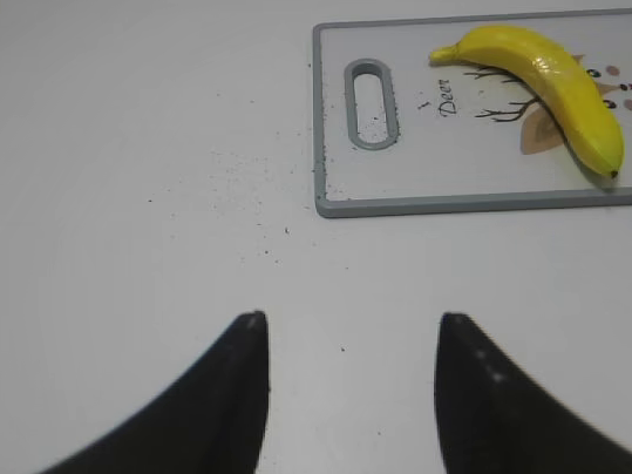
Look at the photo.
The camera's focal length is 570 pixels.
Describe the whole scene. A pale board with a grey rim and a deer design lies on a white surface, with a yellow banana resting on it. Small dark specks are scattered over the white surface. Two dark, blurry gripper fingers reach in from the bottom.
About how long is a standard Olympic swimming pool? 50 metres
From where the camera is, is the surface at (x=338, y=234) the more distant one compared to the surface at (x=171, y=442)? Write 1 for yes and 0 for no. 1
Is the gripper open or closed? It is open.
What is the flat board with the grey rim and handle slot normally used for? It is normally used as a surface for chopping or slicing food.
